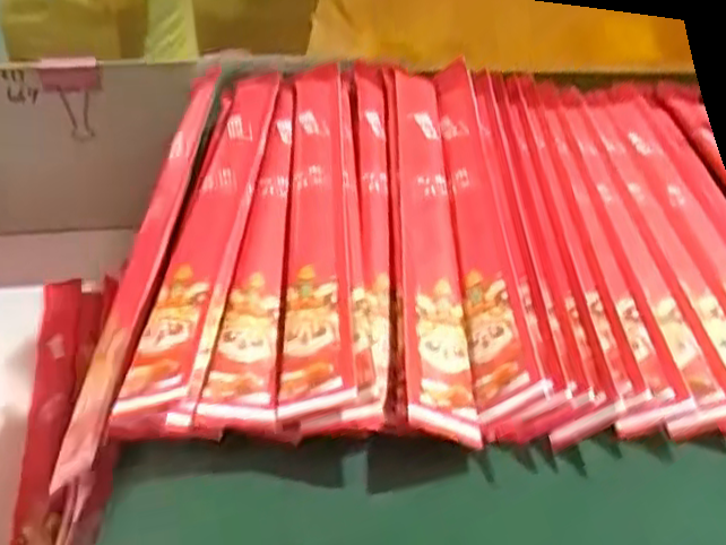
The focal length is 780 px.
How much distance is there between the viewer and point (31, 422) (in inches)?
19.80

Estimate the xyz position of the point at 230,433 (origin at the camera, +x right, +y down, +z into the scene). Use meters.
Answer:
(-0.048, 0.058, 0.280)

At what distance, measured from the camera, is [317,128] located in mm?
434

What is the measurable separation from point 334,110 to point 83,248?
1.106 ft

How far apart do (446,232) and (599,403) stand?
0.11 meters

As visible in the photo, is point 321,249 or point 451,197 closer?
point 321,249

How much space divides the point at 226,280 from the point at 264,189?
0.243 feet

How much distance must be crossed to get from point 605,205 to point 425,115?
4.41 inches

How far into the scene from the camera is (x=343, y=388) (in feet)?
0.92

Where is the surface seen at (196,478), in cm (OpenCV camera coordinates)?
(-5.9, 7.3, 27.5)

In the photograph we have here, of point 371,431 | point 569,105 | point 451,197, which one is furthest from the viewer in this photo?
point 569,105

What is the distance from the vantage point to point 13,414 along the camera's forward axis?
1.651ft

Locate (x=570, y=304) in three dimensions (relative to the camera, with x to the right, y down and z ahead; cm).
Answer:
(8.7, 1.4, 32.6)

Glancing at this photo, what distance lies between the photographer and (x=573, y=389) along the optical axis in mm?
287

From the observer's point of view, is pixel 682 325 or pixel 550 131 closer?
pixel 682 325

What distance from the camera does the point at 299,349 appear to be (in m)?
0.30

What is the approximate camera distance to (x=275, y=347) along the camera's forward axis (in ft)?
1.00

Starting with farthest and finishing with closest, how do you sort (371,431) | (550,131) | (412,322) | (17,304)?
1. (17,304)
2. (550,131)
3. (412,322)
4. (371,431)

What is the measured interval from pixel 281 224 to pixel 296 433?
122 millimetres

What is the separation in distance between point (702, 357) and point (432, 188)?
147 mm

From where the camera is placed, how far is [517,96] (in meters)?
0.48

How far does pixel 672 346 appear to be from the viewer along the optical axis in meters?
0.32

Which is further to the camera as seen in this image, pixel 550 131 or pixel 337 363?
pixel 550 131
